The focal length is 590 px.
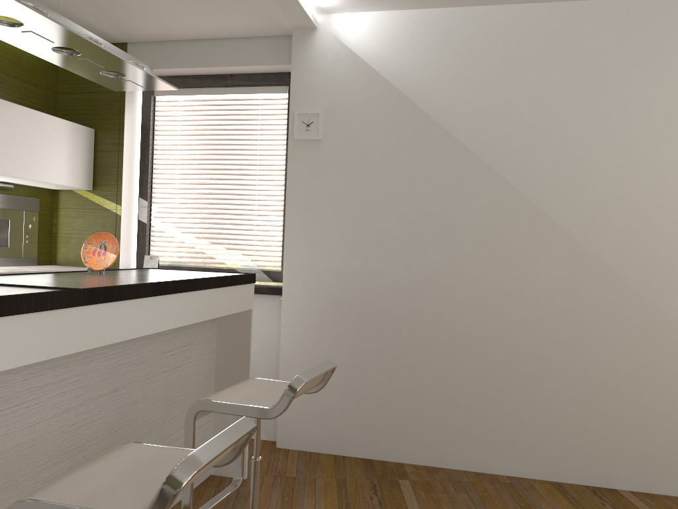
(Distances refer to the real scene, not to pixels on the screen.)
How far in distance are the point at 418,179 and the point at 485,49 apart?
0.85 meters

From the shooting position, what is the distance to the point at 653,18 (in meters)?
3.26

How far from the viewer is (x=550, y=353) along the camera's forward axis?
338 cm

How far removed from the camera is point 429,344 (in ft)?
11.6

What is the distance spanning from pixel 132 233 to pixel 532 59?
2934 mm

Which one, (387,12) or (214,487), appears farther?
(387,12)

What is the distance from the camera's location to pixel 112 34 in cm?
394

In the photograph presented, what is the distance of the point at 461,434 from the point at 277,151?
11755 millimetres

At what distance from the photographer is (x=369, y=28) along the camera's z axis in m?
3.62

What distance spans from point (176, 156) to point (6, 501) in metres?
11.7

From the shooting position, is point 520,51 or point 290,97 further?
point 290,97

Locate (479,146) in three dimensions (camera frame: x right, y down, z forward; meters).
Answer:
(0.83, -0.64, 3.47)

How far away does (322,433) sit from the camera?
145 inches

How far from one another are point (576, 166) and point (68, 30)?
2658 mm

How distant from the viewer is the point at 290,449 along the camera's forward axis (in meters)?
3.73

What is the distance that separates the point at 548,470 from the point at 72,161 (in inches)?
141

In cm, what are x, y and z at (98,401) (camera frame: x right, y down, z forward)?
(-92, 56, 226)

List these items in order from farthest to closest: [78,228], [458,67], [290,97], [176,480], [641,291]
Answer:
[78,228] > [290,97] > [458,67] > [641,291] > [176,480]

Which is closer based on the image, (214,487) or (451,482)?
(214,487)

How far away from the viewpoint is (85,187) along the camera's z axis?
4091 millimetres

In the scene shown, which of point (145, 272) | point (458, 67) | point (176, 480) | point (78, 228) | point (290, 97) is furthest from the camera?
point (78, 228)

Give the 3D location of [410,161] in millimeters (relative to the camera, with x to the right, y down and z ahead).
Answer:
(432, -564, 3563)

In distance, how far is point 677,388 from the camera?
323 cm
